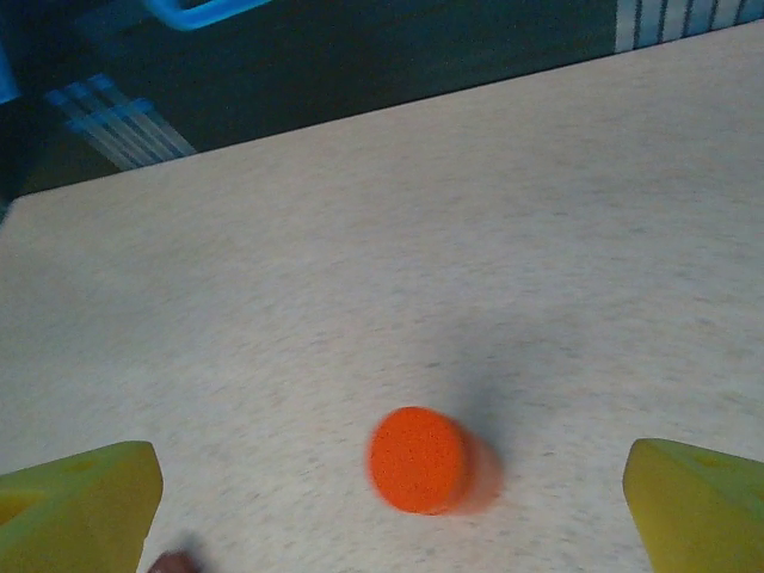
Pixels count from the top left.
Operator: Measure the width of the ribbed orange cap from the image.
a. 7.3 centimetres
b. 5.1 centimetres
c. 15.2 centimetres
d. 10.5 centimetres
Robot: b. 5.1 centimetres
